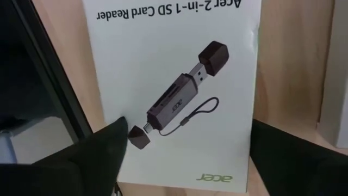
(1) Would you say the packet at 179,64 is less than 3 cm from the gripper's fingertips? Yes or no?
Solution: no
